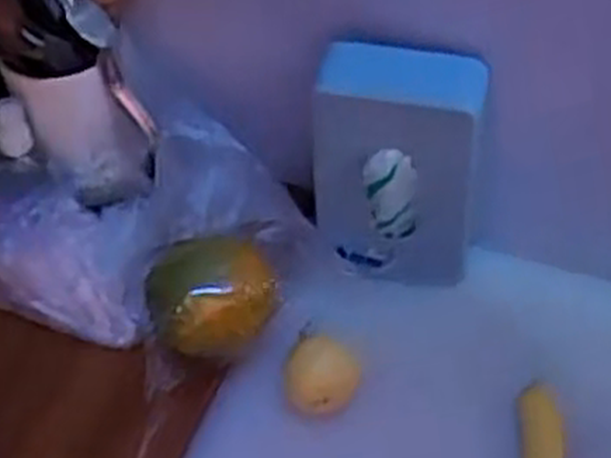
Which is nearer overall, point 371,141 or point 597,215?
point 371,141

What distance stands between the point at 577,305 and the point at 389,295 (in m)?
0.14

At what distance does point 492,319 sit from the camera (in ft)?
2.49

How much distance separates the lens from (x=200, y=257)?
0.70m

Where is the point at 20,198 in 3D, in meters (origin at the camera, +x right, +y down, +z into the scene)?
(-0.201, -0.022, 0.730)

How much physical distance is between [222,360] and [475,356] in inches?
7.35

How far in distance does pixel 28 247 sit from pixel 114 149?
0.10 metres

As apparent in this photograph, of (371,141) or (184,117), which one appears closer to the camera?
(371,141)

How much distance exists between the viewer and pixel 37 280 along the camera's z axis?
2.398ft

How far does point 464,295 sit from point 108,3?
34.1 centimetres

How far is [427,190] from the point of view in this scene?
0.72m

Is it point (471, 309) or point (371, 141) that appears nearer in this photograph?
point (371, 141)

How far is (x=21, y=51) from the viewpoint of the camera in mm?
693

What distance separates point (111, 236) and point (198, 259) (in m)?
0.08

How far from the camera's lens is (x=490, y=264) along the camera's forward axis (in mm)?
774

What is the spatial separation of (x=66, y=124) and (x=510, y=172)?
33.6 centimetres

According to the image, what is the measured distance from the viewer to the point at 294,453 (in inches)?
27.63

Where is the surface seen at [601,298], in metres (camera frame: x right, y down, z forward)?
(0.227, 0.054, 0.755)

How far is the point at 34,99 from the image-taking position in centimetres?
73.4

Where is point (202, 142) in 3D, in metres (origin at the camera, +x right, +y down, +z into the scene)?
(-0.076, -0.065, 0.756)

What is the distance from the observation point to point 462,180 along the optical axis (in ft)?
2.39
